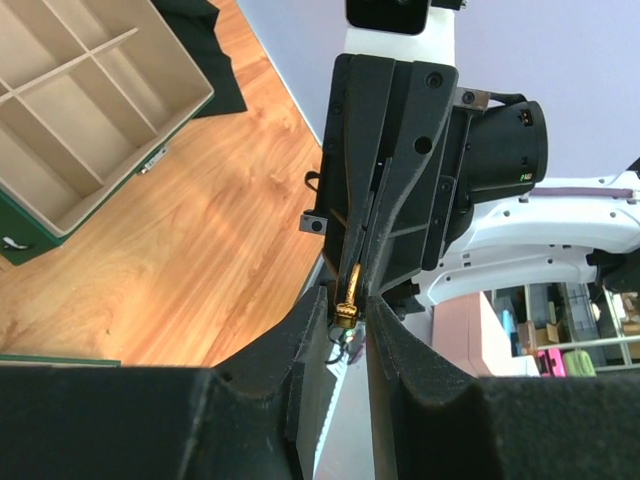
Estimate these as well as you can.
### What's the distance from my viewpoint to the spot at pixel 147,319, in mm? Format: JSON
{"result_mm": 383}

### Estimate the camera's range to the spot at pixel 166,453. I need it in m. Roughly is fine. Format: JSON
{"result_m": 0.03}

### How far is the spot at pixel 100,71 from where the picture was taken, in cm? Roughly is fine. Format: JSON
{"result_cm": 37}

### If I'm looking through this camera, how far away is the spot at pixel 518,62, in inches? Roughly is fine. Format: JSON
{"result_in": 25}

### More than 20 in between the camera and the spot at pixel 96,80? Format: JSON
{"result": false}

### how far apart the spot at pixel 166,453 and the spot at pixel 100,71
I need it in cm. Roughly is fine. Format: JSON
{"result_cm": 41}

